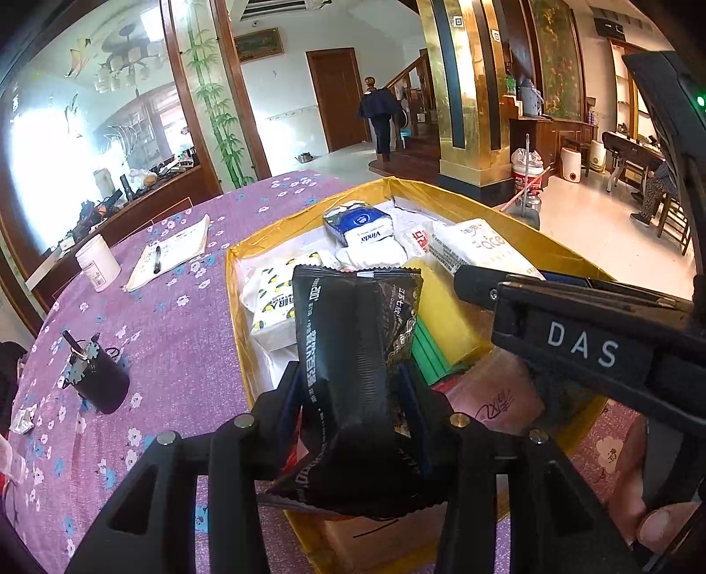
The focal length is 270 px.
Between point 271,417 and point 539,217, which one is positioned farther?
point 539,217

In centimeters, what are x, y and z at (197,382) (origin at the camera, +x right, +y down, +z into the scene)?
(-13.1, 7.2, 19.6)

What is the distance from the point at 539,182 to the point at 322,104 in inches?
151.11

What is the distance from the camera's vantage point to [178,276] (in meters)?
0.355

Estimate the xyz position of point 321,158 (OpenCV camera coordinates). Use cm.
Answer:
(-51.7, -236.5, 417.5)

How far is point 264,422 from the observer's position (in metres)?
0.074

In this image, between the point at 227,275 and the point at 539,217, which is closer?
the point at 227,275

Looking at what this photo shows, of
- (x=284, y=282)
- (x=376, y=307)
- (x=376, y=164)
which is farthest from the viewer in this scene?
(x=376, y=164)

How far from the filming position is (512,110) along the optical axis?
1.483 meters

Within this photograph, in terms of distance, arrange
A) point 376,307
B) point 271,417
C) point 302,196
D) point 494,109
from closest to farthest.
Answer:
point 271,417
point 376,307
point 302,196
point 494,109

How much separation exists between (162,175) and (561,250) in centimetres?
139.1

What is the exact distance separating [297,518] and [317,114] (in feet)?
16.759

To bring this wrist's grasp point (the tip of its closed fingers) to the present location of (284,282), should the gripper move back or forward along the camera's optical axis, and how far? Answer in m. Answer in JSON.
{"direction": "forward", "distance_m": 0.063}

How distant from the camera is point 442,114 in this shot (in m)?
1.672

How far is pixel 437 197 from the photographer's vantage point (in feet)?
0.904

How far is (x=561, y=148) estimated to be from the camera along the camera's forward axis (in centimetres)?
220.0

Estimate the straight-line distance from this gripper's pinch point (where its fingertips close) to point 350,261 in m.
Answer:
0.119

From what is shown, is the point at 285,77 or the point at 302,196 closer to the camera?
the point at 302,196

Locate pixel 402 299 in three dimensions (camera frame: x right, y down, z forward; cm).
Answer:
(2.4, 0.1, 13.1)

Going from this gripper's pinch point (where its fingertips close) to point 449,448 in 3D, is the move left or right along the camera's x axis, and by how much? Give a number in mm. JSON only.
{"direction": "right", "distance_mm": 28}

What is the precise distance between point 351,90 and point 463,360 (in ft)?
17.626

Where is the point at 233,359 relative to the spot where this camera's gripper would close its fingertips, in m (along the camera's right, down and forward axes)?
(-0.101, 0.018, 0.080)

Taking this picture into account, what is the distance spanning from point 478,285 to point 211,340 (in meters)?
0.230

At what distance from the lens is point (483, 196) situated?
183.4 cm

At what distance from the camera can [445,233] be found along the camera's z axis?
14.4 cm

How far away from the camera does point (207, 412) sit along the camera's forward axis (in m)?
0.173

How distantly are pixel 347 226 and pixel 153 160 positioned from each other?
4517 mm
